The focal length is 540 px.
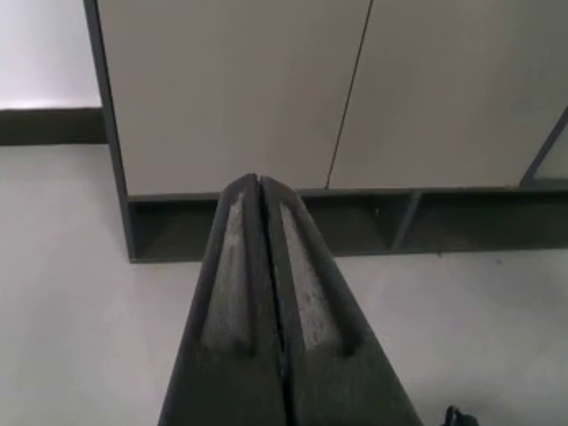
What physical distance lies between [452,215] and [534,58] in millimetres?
256

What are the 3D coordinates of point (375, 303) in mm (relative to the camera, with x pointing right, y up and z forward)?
(94, -96, 584)

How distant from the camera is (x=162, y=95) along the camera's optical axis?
0.412m

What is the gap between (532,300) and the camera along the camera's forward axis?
2.009 feet

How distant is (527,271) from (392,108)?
0.980ft

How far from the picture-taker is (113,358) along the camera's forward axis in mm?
496

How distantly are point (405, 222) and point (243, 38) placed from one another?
280 millimetres

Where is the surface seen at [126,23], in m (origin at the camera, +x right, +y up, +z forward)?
(-0.109, 0.131, 0.363)

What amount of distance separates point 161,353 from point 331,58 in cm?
30.9

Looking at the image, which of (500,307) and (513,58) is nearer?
(513,58)

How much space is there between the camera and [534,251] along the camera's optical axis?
2.177ft

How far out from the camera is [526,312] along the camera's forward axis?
600mm

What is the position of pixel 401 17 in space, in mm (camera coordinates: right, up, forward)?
(83, 140, 399)

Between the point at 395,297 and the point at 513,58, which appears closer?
the point at 513,58

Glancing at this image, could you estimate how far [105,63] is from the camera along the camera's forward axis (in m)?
0.385

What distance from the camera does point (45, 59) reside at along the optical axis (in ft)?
1.960

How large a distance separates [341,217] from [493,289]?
180mm

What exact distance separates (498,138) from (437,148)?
0.053 metres

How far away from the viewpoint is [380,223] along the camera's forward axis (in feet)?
2.081

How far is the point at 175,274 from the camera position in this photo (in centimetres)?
57.1
